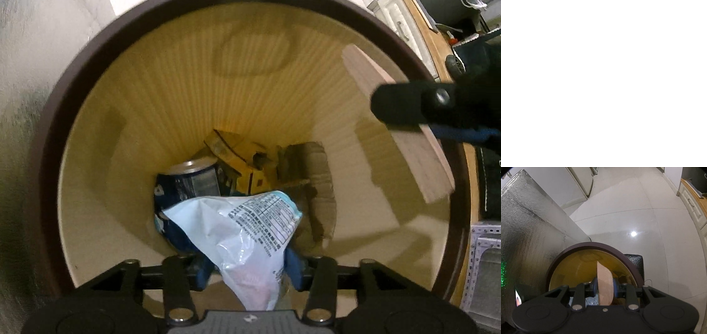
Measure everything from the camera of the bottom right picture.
Q: Which is more close to camera, the black box near column 636, row 262 or point column 559, row 259? Answer in a sentence.
A: That would be point column 559, row 259.
Q: What's the straight distance from the black box near column 636, row 262 over to point column 660, row 277? Tell me briefly.
A: About 31.1 centimeters, straight-line.
Q: The silver foil-clad panel near column 526, row 231 nearer to the lens than the pale tiled floor near column 629, row 211? Answer yes or no.
A: yes
Q: In this picture, how far from the camera is point column 591, row 213? Answer in a sentence.
A: The depth is 89.7 centimeters.
Q: In terms of depth, which comes first from the camera: point column 631, row 290 or point column 621, row 226? Tell me briefly.
A: Going with point column 631, row 290.
